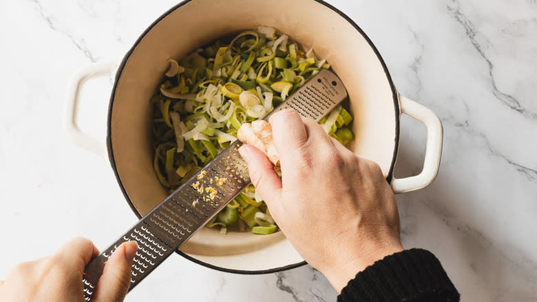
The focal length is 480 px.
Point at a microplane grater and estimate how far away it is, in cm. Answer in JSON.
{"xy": [206, 192], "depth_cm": 34.9}
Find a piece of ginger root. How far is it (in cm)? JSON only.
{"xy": [259, 138], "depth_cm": 34.6}
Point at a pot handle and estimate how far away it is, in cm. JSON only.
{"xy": [429, 148], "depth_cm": 32.8}
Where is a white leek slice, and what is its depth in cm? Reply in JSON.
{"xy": [177, 130], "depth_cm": 40.1}
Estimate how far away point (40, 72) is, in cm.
43.8
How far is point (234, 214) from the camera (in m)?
0.394
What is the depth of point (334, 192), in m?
0.308
